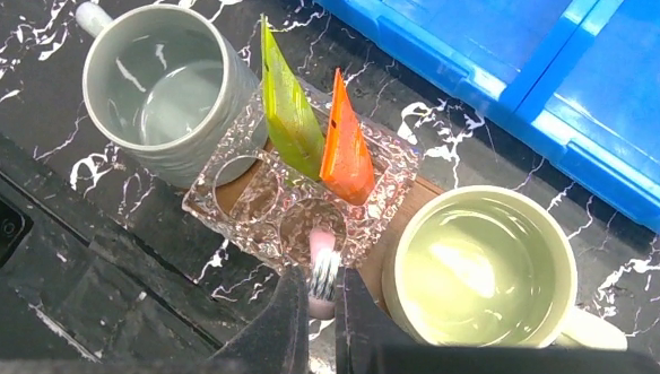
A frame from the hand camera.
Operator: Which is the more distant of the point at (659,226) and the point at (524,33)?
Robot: point at (524,33)
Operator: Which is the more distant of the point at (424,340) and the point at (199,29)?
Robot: point at (199,29)
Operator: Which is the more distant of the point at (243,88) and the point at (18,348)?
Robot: point at (18,348)
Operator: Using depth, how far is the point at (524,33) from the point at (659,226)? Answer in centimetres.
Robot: 17.5
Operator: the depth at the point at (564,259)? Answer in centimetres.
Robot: 24.2
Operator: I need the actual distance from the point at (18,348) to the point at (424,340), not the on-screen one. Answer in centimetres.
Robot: 32.5
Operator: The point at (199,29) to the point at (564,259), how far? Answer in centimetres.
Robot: 24.8
